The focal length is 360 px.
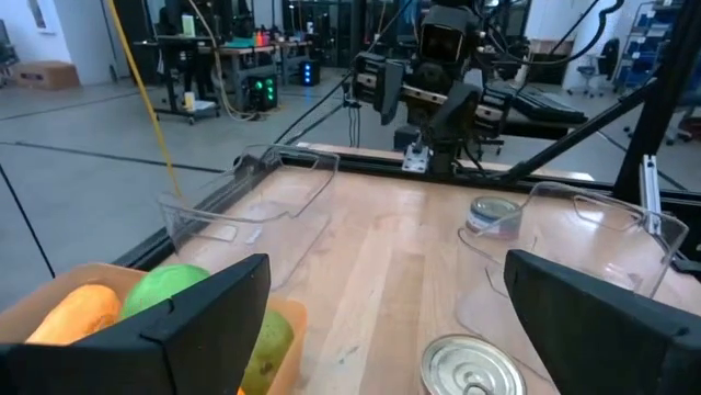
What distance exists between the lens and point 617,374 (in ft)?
0.22

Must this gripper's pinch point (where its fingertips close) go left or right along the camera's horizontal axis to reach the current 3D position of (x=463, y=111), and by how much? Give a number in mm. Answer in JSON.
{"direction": "right", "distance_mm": 109}

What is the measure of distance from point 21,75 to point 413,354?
5.95 metres

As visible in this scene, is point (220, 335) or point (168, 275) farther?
point (168, 275)

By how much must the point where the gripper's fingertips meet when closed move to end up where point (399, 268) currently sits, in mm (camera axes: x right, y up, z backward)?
(52, -72, -374)

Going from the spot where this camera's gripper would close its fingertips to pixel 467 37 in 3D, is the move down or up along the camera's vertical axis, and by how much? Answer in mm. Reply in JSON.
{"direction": "up", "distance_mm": 195}

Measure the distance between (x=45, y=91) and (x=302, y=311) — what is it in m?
5.97

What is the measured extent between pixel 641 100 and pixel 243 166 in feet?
2.47

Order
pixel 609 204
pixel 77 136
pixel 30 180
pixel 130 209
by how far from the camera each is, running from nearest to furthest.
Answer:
1. pixel 609 204
2. pixel 130 209
3. pixel 30 180
4. pixel 77 136

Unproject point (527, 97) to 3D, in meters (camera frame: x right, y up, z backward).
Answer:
(0.568, 0.340, -1.153)

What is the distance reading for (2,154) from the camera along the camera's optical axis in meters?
2.86

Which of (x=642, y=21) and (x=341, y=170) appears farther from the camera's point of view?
(x=642, y=21)

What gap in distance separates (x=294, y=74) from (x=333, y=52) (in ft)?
2.03

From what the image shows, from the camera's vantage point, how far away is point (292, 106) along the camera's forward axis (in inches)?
181.67

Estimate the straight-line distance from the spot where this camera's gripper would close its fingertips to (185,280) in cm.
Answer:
23.9

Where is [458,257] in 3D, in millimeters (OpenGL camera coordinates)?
(151, -81, -512)

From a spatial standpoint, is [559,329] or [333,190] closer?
[559,329]

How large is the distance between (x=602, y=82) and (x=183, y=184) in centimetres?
437.8

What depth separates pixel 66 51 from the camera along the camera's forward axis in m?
4.43

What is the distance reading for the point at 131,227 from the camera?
1972 millimetres

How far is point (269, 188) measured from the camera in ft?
2.31

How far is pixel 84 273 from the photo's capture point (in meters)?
0.36

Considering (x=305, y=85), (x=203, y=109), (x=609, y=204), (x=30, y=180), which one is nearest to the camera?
(x=609, y=204)

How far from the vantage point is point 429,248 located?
0.53 m

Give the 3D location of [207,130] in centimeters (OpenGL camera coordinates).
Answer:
(-151.0, 73.6, -366.0)

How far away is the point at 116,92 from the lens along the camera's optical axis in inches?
186.16

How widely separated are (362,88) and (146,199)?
2285 millimetres
